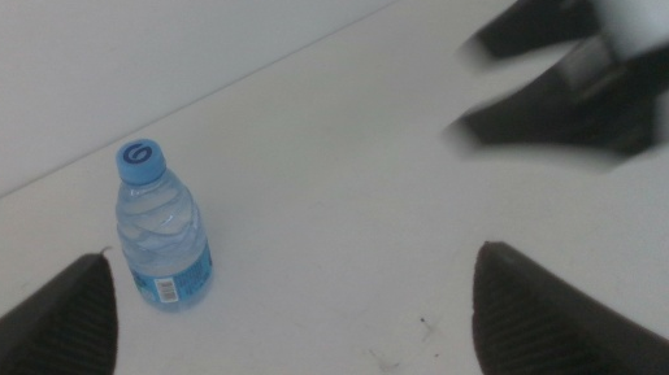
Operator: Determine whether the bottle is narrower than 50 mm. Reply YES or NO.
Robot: NO
